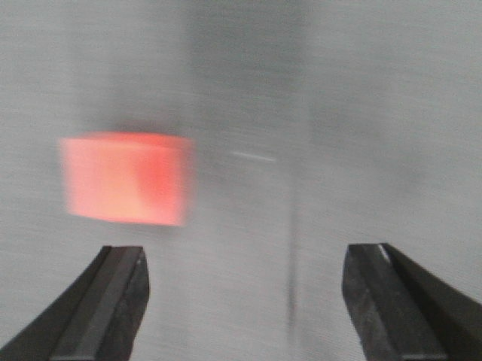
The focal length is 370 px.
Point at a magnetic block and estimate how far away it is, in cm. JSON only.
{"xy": [124, 177], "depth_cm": 16.1}
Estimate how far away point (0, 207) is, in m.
0.198
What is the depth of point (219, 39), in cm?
17.2
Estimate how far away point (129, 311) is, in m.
0.097
